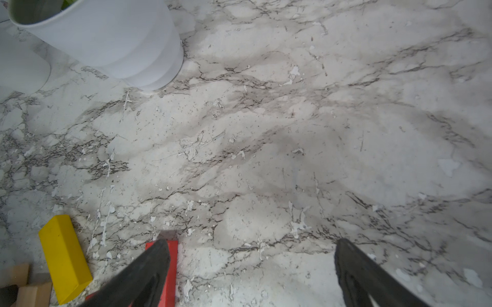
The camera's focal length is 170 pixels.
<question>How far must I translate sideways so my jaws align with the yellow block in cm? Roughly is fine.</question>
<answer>left: 21</answer>
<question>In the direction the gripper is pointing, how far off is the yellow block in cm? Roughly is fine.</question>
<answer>6</answer>
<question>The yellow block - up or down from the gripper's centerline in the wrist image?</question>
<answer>down</answer>
